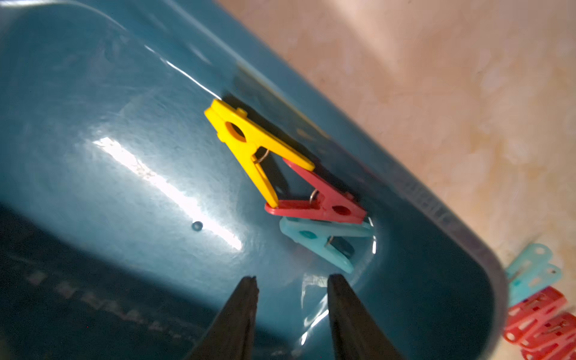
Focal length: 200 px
To separate the yellow clothespin located at (244, 143) from the red clothespin located at (333, 206) by inserting the gripper between them, on which side of the red clothespin located at (333, 206) does it enter in the image, right or left?
Left.
If a pointer moved straight across the picture from right to left, would it pass the yellow clothespin located at (244, 143) before the red clothespin located at (333, 206)?
No.
If you slide a sheet of paper down over the printed photo from its top edge, which of the light blue clothespin located at (313, 234) or the yellow clothespin located at (244, 143) gets hidden first?
The yellow clothespin.
